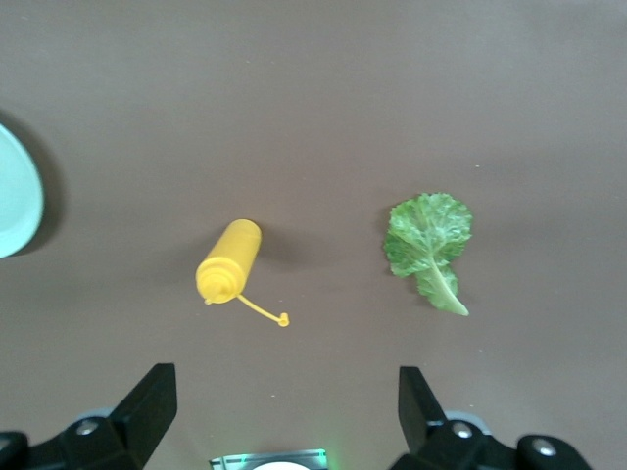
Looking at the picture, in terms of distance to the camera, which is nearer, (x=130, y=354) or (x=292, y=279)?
(x=292, y=279)

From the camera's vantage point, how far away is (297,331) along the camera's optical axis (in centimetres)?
55.5

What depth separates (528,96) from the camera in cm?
44.7

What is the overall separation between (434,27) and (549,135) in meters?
0.194

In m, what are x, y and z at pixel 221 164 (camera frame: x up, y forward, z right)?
(0.089, 0.471, -0.117)

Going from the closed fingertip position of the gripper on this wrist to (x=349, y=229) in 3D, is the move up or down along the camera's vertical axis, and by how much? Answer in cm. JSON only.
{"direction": "up", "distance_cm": 6.9}

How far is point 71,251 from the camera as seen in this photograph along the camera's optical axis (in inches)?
19.95

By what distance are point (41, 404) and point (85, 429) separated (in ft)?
2.137

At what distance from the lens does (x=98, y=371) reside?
575mm

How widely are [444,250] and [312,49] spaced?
0.296 m

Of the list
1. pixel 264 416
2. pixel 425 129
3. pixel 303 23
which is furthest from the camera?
pixel 264 416

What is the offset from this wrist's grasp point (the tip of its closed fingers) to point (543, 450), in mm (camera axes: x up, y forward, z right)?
(7, -71, 67)

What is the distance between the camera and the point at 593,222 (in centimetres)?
50.3

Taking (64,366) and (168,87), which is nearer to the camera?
(168,87)

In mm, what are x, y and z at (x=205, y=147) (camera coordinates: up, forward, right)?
(109, 463, -135)

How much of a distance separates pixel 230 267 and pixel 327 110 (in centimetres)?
22.1

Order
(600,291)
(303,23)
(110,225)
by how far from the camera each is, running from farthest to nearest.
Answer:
(600,291) > (110,225) > (303,23)

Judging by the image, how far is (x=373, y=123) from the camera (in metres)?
0.456

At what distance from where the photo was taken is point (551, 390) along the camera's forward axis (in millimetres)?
599

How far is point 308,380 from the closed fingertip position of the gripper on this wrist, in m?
0.452

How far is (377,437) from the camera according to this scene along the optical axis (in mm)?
628

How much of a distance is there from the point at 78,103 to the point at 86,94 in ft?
0.049

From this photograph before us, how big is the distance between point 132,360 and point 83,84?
1.275 feet

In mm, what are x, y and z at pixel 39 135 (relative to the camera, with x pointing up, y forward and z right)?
(123, 455, -335)

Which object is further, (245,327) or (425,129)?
(245,327)

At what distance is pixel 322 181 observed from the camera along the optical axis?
47.9 centimetres

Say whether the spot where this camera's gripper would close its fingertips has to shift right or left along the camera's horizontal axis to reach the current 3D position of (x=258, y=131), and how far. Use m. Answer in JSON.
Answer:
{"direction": "left", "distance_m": 0.059}
